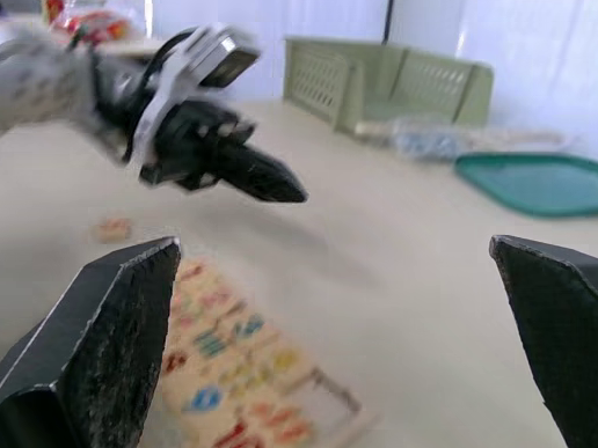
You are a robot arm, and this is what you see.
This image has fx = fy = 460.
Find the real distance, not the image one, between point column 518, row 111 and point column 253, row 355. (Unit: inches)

Roughly 28.1 inches in a straight line.

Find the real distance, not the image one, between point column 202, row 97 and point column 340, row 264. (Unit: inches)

Roughly 6.9 inches in a straight line.

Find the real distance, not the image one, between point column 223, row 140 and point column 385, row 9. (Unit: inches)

Roughly 34.0 inches in a straight line.

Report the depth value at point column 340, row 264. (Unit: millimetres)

Close to 385 millimetres.

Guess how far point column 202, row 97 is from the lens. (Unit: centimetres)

Looks like 31.9 centimetres.

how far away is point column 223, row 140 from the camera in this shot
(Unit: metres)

I'd estimate 0.313 metres.

